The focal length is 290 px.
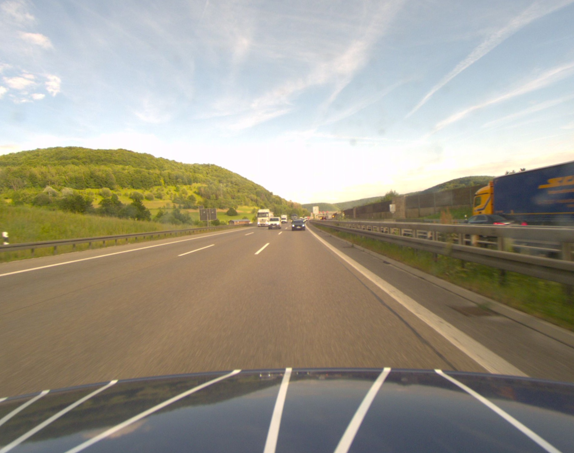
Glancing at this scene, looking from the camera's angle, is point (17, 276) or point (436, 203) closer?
point (17, 276)

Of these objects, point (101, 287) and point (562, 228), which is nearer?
point (101, 287)

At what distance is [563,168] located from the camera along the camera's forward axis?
1544 cm

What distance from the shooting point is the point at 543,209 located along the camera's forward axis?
1679cm

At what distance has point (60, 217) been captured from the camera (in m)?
24.3

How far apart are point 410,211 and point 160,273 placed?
6280 cm

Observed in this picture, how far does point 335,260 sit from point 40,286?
9.27 meters

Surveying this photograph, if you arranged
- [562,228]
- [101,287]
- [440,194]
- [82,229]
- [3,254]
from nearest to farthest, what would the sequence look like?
[101,287] < [3,254] < [562,228] < [82,229] < [440,194]

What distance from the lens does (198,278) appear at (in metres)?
8.49

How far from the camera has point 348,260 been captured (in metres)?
11.2

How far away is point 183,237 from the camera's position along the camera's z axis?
1193 inches

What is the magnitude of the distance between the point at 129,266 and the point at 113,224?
61.7ft

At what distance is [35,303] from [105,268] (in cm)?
480

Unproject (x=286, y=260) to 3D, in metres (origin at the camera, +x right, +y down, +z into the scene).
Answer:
(-0.03, 1.37, 11.56)

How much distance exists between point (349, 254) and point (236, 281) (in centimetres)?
636

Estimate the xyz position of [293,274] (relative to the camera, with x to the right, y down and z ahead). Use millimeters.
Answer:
(189, 1417, 8677)

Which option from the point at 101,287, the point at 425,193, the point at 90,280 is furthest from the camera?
the point at 425,193

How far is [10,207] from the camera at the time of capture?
21720mm

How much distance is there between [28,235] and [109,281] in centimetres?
1448

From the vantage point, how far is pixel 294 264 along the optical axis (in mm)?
10524

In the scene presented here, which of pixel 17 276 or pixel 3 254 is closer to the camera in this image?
pixel 17 276

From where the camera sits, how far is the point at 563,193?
15.5m

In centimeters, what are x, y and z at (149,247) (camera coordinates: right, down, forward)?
(-889, 137, 1887)
